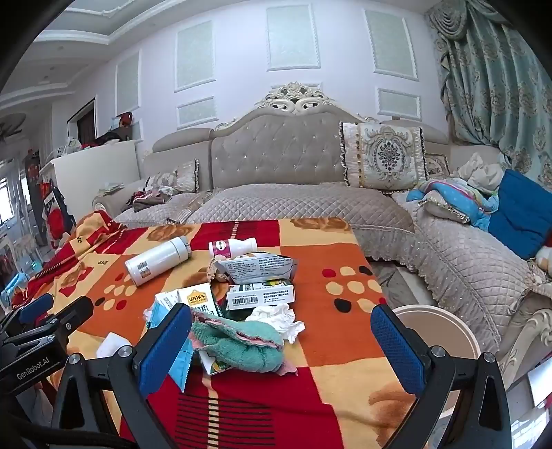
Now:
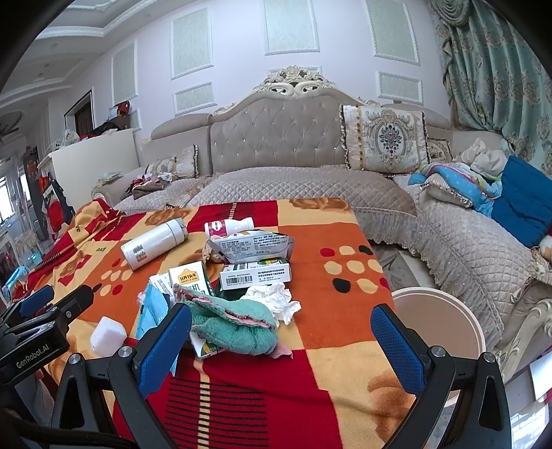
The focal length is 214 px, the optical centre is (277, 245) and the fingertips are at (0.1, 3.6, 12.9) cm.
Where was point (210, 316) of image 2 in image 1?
[222, 337]
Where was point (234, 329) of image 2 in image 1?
[244, 349]
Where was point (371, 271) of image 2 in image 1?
[371, 291]
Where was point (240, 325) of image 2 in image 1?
[250, 345]
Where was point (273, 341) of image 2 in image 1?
[280, 359]
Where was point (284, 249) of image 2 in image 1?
[287, 271]
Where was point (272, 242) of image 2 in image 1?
[276, 265]
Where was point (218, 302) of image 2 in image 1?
[229, 324]
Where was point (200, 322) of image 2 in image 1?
[212, 342]
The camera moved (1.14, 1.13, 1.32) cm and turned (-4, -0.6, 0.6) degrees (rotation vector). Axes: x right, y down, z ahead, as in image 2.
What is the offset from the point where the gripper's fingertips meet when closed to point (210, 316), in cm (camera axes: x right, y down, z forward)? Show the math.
In image 1: (222, 337)
Lens distortion: small
Without the rotation = (222, 337) rotated by (4, 0.6, -0.6) degrees = (227, 320)
Parallax in x = 227 − 210 = 17 px
Pixels from centre = 227 − 277 = -50 px
Depth = (focal length × move right − pixels from centre × move ahead) ÷ parallax = (214 × 1.14 − (-50) × 1.32) ÷ 17 = (243.96 − (-66)) ÷ 17 = 309.96 ÷ 17 = 18.2 cm
Right of the camera ≈ -6.2 cm
Down from the camera ≈ 6.5 cm
From the fingertips = (right, down, depth) − fingertips = (-6.2, 6.5, 18.2) − (0.1, 3.6, 12.9) = (-6.3, 2.9, 5.3) cm
Between the fingers? no
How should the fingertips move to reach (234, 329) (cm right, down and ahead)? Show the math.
In image 1: (244, 349)
Lens distortion: small
Without the rotation = (244, 349) rotated by (4, 0.6, -0.6) degrees = (248, 331)
Parallax in x = 248 − 234 = 14 px
Pixels from centre = 248 − 277 = -29 px
Depth = (focal length × move right − pixels from centre × move ahead) ÷ parallax = (214 × 1.14 − (-29) × 1.32) ÷ 14 = (243.96 − (-38.28)) ÷ 14 = 282.24 ÷ 14 = 20.2 cm
Right of the camera ≈ -4.4 cm
Down from the camera ≈ 8.5 cm
From the fingertips = (right, down, depth) − fingertips = (-4.4, 8.5, 20.2) − (0.1, 3.6, 12.9) = (-4.5, 4.9, 7.3) cm
Between the fingers? no
